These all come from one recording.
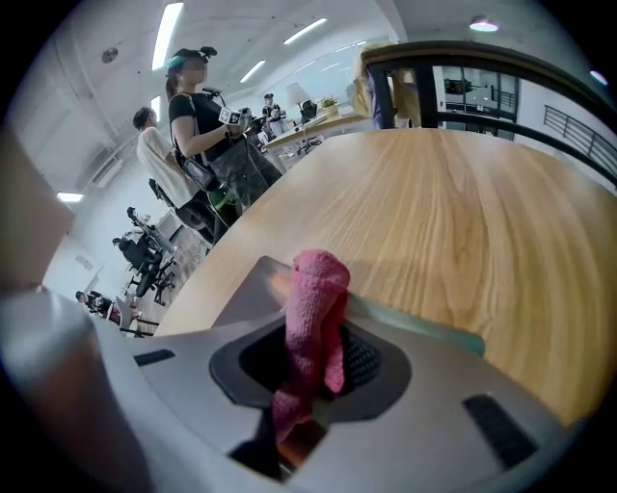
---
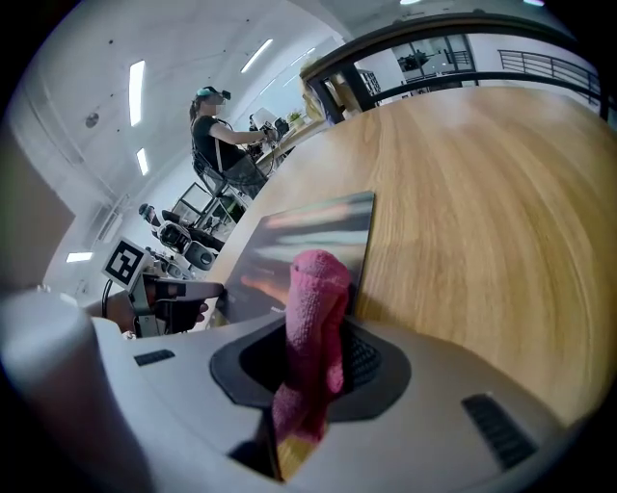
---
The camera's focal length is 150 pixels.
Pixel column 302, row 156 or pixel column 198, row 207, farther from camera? pixel column 198, row 207
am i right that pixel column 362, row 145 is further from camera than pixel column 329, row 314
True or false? true
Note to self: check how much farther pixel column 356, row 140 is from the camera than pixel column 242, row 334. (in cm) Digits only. 22.0
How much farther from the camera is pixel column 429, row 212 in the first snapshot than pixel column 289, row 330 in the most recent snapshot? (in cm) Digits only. 6.5
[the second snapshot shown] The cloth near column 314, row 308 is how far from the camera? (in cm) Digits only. 7.2
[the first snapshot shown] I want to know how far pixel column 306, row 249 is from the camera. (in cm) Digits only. 16.9
